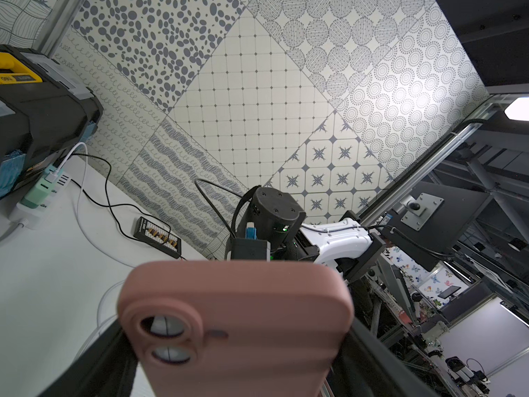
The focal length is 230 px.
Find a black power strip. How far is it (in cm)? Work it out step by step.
Position in the image: (150, 233)
Edge pixels: (136, 225), (181, 250)
Size in pixels = sqrt((181 - 136)**2 + (250 - 225)**2) = 51 px
Real size ~ 14.2 cm
Depth = focal length * real size / size in pixels = 230 * 14.2 / 51 = 64.0 cm
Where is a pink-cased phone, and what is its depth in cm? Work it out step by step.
Position in the image: (233, 328)
Edge pixels: (123, 328), (348, 328)
Size in pixels = 348 - 123 = 225 px
Real size ~ 6.9 cm
Depth = focal length * real size / size in pixels = 230 * 6.9 / 225 = 7.1 cm
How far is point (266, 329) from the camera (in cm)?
7.1
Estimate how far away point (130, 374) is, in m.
0.085
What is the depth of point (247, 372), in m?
0.083
